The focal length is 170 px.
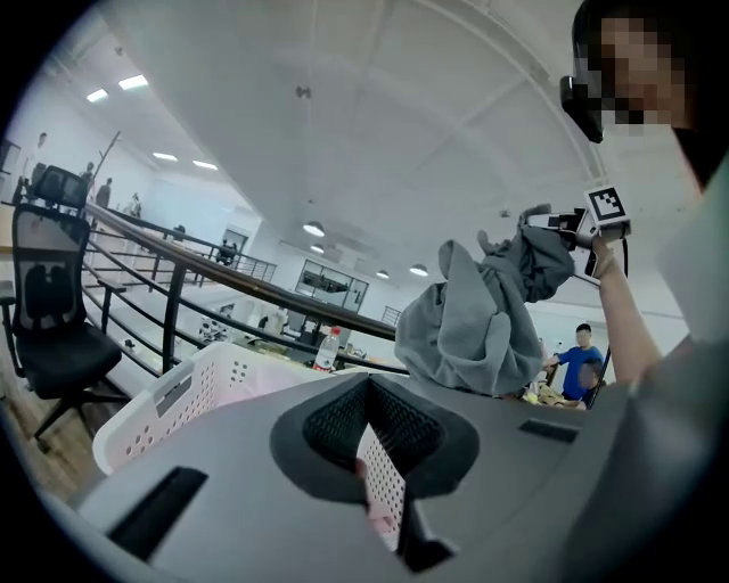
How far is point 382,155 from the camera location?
105.96 inches

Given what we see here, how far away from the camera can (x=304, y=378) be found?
277 mm

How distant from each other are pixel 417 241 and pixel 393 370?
15.764ft

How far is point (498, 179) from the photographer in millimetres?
2149

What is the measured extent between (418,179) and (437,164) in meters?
0.532

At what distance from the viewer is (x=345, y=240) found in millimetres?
6621

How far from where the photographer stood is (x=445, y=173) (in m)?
2.597

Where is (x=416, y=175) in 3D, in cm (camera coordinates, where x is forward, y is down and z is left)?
(290.3, -220.1, -94.2)

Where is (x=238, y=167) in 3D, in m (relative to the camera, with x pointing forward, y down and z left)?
(2.115, -2.038, 2.143)

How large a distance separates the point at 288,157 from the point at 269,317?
21.094 ft

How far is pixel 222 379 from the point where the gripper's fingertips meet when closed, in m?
0.298

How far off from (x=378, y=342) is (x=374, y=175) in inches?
263.28

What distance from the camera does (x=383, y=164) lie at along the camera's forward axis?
9.500ft

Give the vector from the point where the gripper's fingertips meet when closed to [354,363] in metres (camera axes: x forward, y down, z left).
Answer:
(0.745, 0.332, 0.073)

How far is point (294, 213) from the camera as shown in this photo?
5.402 m

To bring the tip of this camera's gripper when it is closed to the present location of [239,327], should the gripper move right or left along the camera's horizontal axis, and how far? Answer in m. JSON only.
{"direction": "left", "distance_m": 0.614}

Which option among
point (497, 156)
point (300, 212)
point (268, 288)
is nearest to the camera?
point (268, 288)

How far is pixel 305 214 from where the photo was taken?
5.395 metres

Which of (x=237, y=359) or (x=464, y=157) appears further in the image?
(x=464, y=157)

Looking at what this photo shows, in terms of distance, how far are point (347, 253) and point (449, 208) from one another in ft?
14.036

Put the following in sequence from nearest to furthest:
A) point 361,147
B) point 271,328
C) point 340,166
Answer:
1. point 361,147
2. point 340,166
3. point 271,328

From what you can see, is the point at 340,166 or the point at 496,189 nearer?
the point at 496,189

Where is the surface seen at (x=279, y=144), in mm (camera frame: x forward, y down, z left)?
(2545, -2850, 1708)

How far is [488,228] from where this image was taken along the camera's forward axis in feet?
11.020

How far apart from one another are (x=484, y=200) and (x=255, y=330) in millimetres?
3932

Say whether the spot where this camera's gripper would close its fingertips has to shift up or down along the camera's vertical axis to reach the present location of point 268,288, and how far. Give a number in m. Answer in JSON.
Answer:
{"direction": "up", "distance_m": 0.059}

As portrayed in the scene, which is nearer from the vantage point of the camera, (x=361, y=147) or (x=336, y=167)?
(x=361, y=147)
